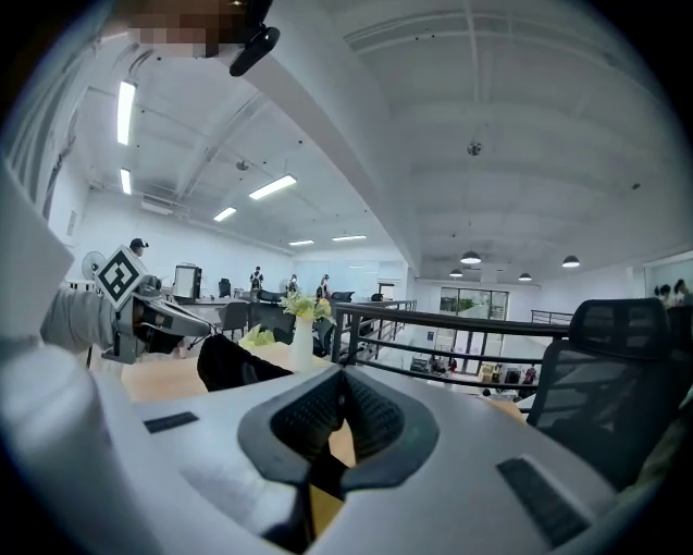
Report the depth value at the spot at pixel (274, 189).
Approximately 2.7 metres
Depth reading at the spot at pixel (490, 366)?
Approximately 4.7 metres
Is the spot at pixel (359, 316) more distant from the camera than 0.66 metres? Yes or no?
Yes
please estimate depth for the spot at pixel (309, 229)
Approximately 5.9 metres
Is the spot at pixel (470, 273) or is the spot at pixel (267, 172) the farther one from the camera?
The spot at pixel (470, 273)
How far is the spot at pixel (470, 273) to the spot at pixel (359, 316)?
Approximately 5.9 metres
